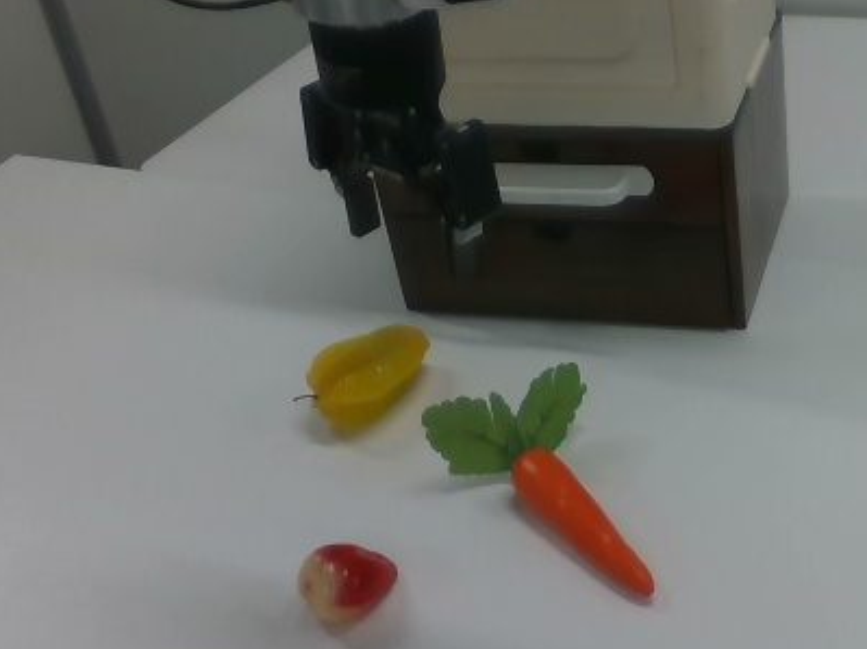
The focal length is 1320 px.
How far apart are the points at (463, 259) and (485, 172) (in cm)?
6.1
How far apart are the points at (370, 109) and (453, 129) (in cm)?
4.9
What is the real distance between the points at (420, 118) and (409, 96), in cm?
1.6
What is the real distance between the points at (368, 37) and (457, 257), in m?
0.148
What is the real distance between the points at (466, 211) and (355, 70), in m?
0.103
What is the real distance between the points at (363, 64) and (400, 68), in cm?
2.1
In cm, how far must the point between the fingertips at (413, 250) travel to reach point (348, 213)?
5.2
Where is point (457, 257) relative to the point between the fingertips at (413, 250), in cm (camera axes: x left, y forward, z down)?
-3.2, -4.1, 0.5
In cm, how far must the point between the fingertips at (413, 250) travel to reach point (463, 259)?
5.8
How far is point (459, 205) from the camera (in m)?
0.779
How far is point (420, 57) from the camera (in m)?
0.759
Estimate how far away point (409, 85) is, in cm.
76.1
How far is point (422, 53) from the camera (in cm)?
76.0
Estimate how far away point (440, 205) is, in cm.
79.2
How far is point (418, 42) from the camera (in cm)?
75.4
